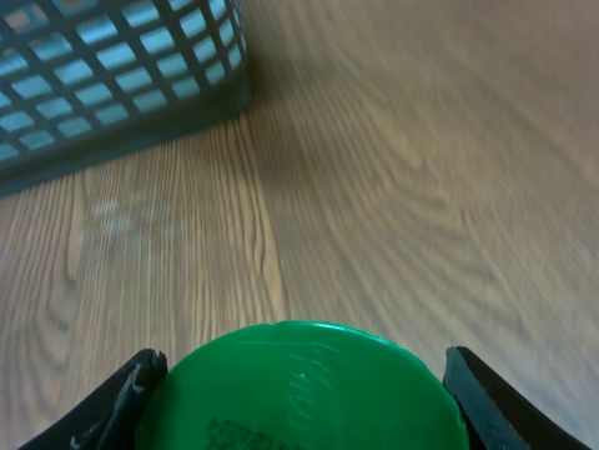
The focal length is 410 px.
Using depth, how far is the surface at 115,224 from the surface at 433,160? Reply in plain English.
Between the surface at 115,224 and the surface at 433,160, the distance is 26.7 cm.
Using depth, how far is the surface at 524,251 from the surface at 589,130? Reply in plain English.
Between the surface at 524,251 and the surface at 589,130, the distance is 11.5 cm.
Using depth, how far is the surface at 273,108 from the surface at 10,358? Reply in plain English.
Between the surface at 273,108 and the surface at 10,358, the distance is 29.1 cm.
